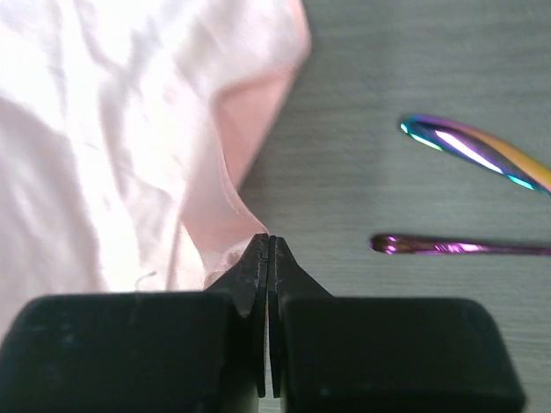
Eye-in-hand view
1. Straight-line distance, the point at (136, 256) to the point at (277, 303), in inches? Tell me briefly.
About 7.3 inches.
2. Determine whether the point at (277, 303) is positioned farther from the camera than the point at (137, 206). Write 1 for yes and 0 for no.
0
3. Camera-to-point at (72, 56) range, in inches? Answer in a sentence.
The point at (72, 56) sits about 8.1 inches away.
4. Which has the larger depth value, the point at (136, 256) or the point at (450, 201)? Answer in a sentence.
The point at (136, 256) is farther.
